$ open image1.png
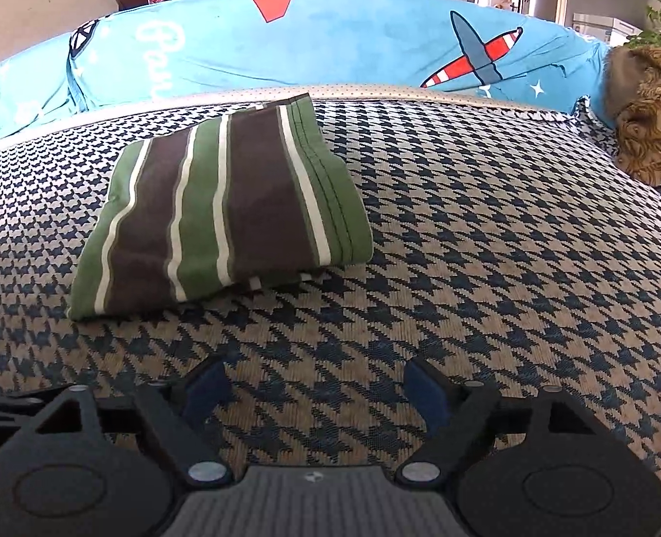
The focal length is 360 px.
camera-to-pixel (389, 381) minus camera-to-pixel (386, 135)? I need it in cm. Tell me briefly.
Estimated -20.2 cm.
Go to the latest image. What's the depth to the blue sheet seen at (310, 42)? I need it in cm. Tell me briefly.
Roughly 44.6 cm.
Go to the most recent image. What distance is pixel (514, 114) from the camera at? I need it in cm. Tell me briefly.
Maybe 46.6 cm.
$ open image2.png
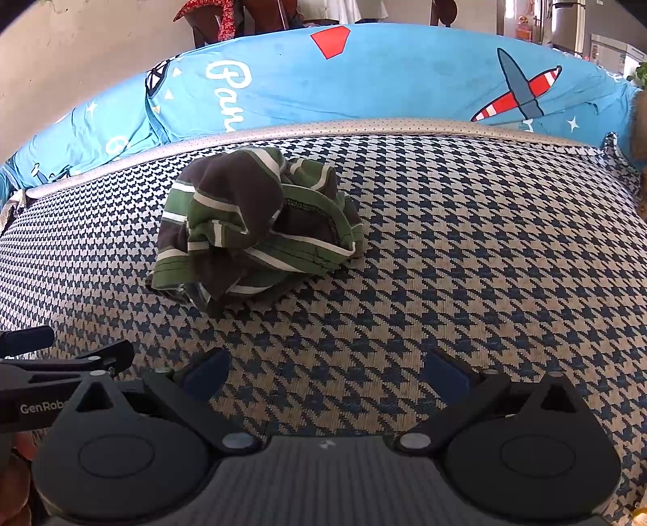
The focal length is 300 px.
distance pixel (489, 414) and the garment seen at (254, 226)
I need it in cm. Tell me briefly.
Just about 16.7 cm.
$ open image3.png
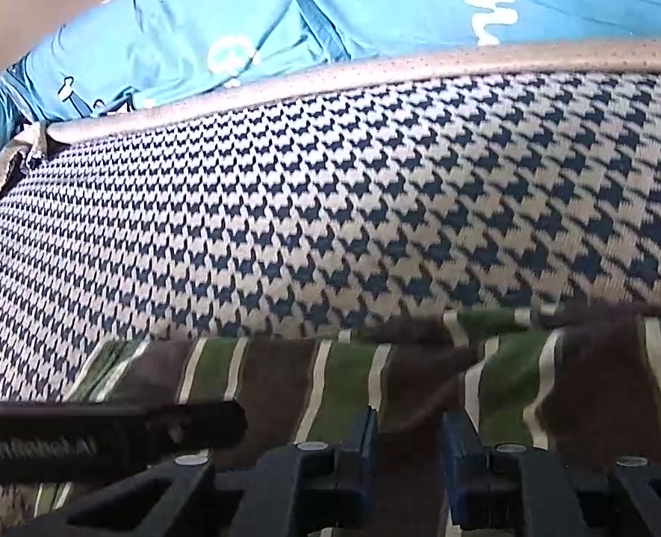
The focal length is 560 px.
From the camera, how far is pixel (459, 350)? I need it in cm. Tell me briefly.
About 21.2 cm.
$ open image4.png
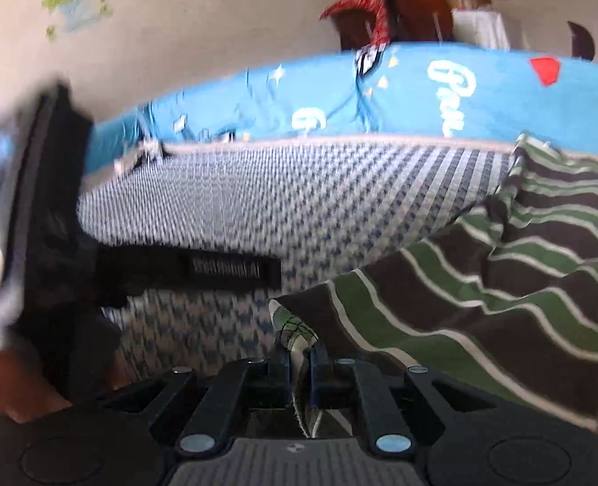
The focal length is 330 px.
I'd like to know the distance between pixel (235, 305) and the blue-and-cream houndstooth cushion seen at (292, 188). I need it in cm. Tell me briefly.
Roughly 21.4 cm.
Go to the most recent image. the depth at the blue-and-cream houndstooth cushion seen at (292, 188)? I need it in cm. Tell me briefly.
43.3 cm.
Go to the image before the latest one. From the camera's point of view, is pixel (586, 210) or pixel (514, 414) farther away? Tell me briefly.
I'd go with pixel (586, 210).
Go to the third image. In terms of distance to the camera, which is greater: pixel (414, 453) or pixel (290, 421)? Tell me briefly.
It's pixel (290, 421).
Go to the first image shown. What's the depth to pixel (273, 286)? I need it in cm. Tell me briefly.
Around 19.9 cm.
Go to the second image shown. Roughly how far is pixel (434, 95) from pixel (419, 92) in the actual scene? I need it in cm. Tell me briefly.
Around 2.3 cm, point to point.
